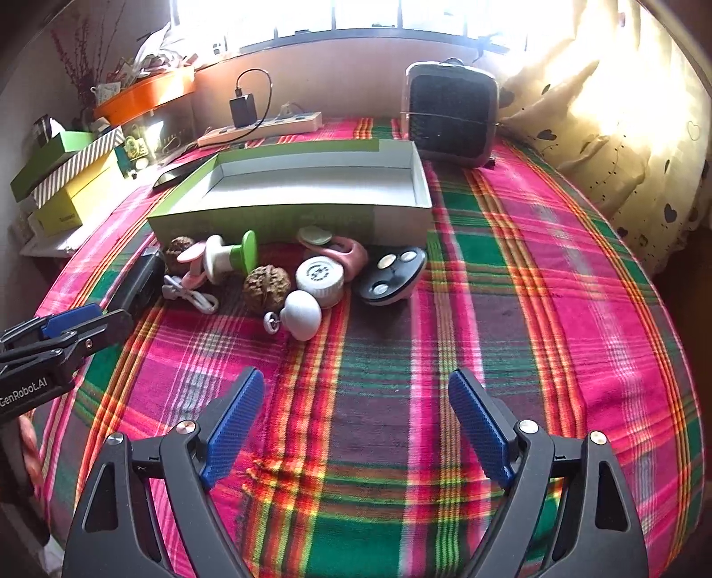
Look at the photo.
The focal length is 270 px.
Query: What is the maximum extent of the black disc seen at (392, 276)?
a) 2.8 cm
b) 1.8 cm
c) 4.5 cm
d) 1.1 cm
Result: c) 4.5 cm
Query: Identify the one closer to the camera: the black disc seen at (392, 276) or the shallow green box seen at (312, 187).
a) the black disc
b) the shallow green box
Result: a) the black disc
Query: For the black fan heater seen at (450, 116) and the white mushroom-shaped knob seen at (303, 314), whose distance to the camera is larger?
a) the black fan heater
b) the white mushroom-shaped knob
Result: a) the black fan heater
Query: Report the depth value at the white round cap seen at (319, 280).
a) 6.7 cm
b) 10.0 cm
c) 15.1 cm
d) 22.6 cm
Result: c) 15.1 cm
